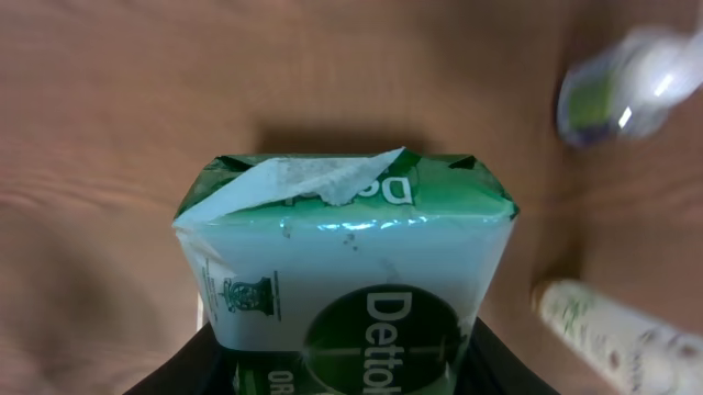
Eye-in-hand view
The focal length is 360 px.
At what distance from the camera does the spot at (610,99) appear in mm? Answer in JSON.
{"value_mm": 292}
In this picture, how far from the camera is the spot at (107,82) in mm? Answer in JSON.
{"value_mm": 405}
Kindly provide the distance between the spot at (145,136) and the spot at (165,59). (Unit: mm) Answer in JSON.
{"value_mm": 90}
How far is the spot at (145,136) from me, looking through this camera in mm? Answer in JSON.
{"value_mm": 405}
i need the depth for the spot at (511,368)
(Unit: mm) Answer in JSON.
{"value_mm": 61}
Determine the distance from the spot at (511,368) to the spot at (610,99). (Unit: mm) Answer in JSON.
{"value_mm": 317}
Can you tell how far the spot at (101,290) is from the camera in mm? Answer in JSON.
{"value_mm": 416}
